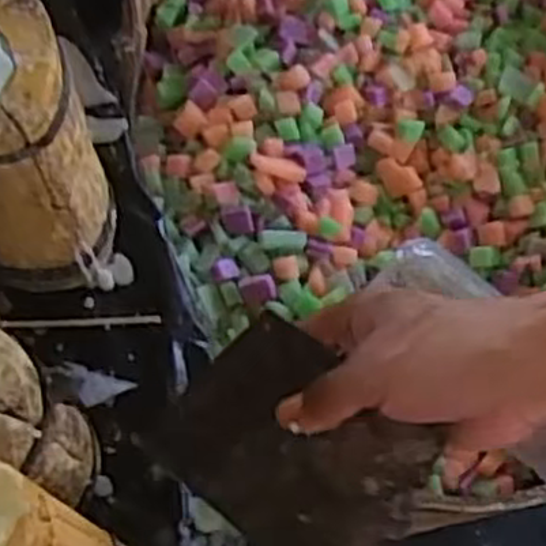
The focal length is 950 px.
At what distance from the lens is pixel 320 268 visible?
62.5 cm

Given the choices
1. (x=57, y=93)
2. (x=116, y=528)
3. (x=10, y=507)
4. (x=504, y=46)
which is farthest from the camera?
(x=504, y=46)

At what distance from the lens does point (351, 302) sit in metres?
0.442

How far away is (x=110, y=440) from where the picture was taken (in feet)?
1.712

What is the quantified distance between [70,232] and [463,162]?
0.295m

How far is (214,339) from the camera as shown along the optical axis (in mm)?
615

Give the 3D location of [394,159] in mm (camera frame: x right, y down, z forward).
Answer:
(85, -78, 669)

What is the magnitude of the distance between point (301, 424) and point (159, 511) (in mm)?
119

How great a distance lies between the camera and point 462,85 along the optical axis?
26.49 inches

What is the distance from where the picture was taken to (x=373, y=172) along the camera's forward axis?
2.192 feet

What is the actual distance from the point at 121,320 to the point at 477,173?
0.897 ft

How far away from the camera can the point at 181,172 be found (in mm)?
645

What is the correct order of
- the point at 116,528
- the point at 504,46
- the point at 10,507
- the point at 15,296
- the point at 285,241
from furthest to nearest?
the point at 504,46 > the point at 285,241 > the point at 15,296 > the point at 116,528 > the point at 10,507

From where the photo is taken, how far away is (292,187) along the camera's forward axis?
25.19 inches

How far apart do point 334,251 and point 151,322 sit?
0.151 meters

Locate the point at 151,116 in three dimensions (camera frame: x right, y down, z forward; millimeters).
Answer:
(-83, -107, 670)

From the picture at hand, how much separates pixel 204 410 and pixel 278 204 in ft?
0.652

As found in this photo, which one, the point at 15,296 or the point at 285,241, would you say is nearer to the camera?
the point at 15,296

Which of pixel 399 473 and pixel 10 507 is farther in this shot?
pixel 399 473

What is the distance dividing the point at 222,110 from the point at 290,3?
0.102 meters

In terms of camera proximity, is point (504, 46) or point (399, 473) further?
point (504, 46)

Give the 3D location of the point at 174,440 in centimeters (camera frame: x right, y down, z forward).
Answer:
(-5.0, 8.5, 47.7)

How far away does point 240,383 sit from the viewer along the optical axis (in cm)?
47.4
